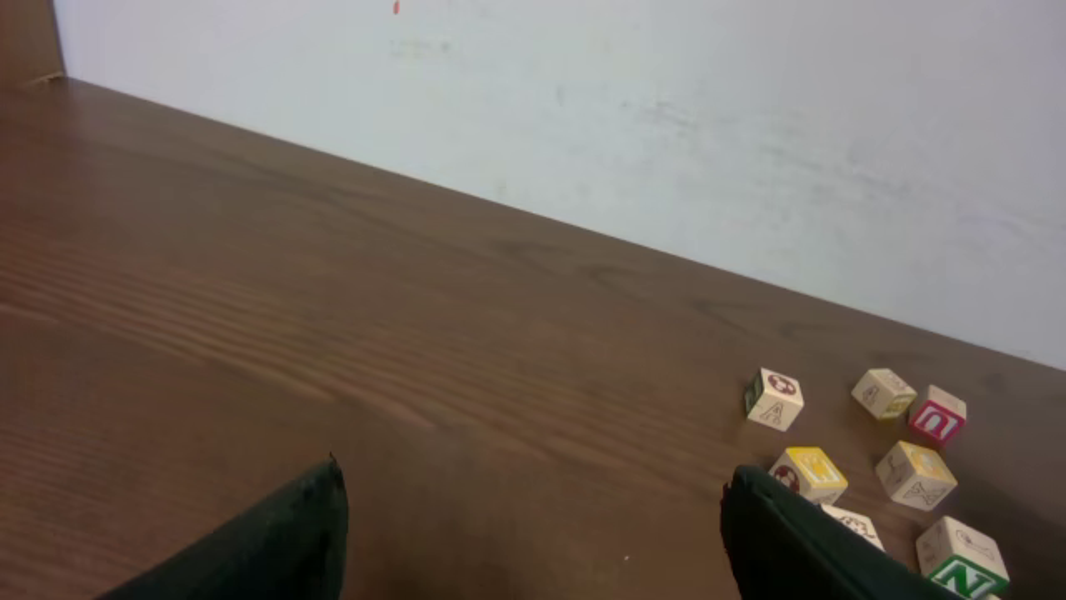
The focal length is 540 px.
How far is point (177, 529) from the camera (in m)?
0.23
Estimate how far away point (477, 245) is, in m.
0.51
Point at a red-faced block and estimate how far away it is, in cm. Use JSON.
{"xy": [938, 410], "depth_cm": 43.3}
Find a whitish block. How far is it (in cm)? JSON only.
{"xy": [916, 477], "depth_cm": 35.5}
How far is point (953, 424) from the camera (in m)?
0.43
